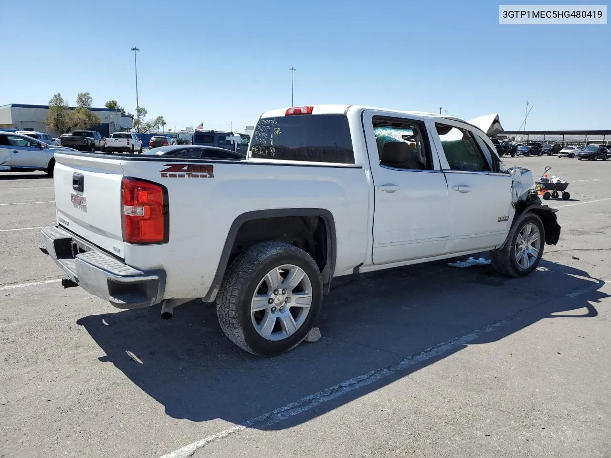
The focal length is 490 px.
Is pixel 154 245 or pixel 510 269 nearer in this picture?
pixel 154 245

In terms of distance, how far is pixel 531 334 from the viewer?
14.5 ft

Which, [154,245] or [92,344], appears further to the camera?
[92,344]

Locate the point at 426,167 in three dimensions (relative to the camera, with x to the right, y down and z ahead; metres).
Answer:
(1.26, -0.63, 5.04)

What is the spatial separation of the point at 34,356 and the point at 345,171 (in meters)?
2.83

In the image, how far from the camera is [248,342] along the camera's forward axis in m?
3.60

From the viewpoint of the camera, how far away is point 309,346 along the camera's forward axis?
13.2 ft

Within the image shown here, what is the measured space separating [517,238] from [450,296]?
52.2 inches

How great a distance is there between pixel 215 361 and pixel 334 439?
128 cm

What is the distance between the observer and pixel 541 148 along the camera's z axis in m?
64.4

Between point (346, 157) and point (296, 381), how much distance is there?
2.08 metres

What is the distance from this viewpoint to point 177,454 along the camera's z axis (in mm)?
2594

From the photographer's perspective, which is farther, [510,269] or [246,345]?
[510,269]

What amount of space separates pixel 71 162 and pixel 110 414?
2.06 m

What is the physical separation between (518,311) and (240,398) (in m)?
3.21

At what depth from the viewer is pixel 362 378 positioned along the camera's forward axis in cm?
349

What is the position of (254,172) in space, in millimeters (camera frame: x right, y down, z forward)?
(-371, -409, 3518)

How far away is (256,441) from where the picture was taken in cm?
273

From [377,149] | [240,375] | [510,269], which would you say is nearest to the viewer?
[240,375]

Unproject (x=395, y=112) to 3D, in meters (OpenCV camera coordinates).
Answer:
(0.88, -1.15, 4.80)

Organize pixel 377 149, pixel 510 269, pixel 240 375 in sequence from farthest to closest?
pixel 510 269
pixel 377 149
pixel 240 375

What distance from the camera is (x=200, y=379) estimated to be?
3.44 meters

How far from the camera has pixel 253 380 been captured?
11.3 ft
